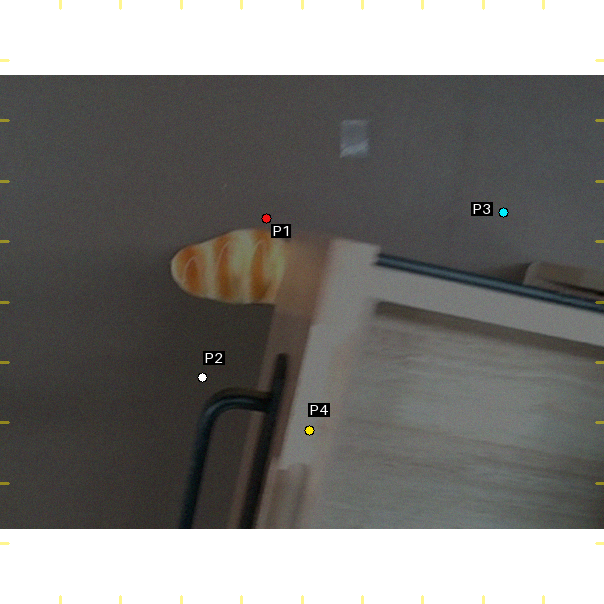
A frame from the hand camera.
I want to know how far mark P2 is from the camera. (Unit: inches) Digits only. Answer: 21.1
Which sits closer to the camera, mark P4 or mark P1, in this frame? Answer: mark P4
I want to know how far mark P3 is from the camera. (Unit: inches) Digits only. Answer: 21.9
